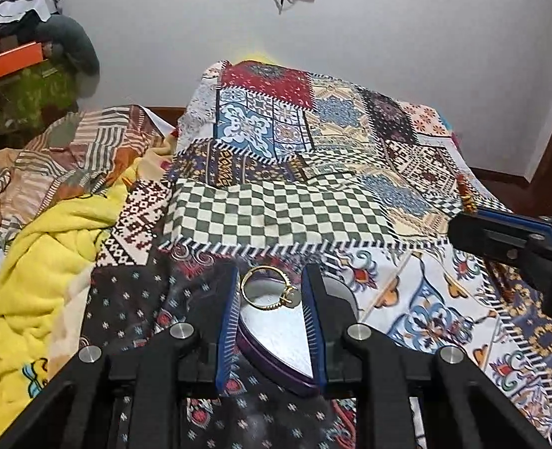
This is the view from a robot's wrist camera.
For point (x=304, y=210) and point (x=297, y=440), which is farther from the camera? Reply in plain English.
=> Point (x=304, y=210) lies farther out.
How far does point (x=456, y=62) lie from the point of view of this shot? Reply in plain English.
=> Roughly 51.7 inches from the viewpoint.
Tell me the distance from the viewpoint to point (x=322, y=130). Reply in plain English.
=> Somewhere near 26.4 inches.
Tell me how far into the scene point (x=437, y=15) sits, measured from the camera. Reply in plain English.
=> 45.3 inches from the camera.
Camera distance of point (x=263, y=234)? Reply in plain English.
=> I'd say 12.8 inches.
